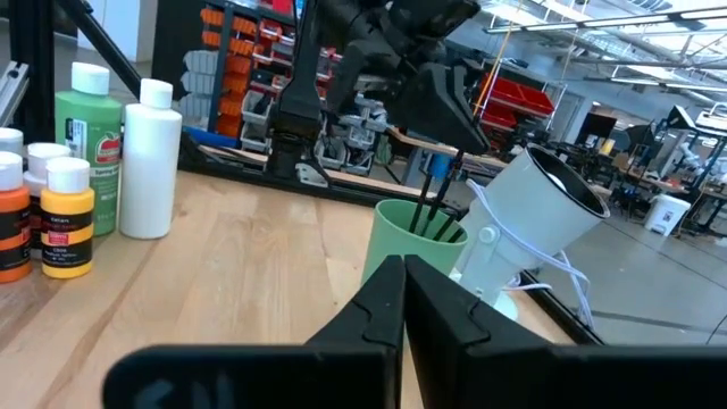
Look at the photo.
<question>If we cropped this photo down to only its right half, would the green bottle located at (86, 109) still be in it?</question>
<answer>no</answer>
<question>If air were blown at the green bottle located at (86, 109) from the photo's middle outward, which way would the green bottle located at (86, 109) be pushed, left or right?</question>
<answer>left</answer>
